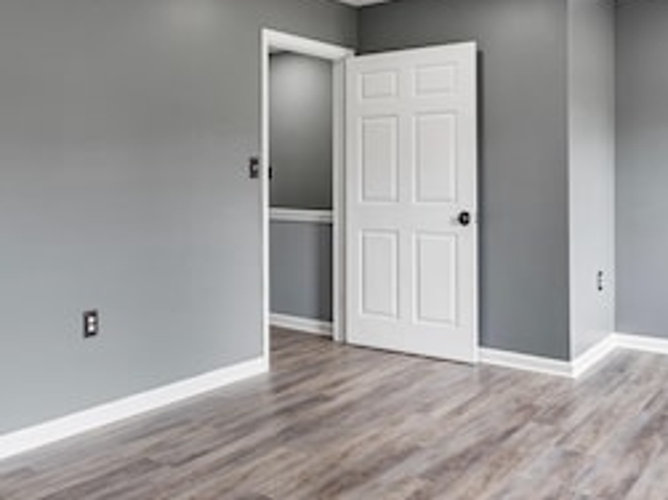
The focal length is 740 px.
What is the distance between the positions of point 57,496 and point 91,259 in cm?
112

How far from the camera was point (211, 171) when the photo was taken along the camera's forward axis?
13.4 ft

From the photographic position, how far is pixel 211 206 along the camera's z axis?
13.4ft

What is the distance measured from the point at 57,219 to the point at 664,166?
158 inches

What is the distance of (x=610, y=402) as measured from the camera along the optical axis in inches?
166

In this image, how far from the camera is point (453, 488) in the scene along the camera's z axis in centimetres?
301

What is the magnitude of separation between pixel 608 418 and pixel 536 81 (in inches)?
77.4

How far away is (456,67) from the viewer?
4820mm

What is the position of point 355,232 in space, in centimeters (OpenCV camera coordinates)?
(11, -13, 527)

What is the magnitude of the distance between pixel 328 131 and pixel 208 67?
2072 mm

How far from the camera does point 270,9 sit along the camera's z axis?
4.50 m

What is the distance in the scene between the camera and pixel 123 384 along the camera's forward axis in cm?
359

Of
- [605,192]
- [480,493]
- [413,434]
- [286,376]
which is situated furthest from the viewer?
[605,192]

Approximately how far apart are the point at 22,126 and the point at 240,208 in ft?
5.13

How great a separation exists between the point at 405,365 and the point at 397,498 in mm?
1983

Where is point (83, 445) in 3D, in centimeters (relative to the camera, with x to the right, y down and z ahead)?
(-113, 87, 321)

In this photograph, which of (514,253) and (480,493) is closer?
(480,493)

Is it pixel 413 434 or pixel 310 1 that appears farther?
pixel 310 1

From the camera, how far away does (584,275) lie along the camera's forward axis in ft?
16.0

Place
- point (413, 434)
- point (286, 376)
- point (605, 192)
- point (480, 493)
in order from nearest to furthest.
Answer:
1. point (480, 493)
2. point (413, 434)
3. point (286, 376)
4. point (605, 192)

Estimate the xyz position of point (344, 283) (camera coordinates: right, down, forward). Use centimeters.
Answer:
(4, 23, 536)

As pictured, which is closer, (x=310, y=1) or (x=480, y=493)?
(x=480, y=493)

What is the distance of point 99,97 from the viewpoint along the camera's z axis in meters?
3.36
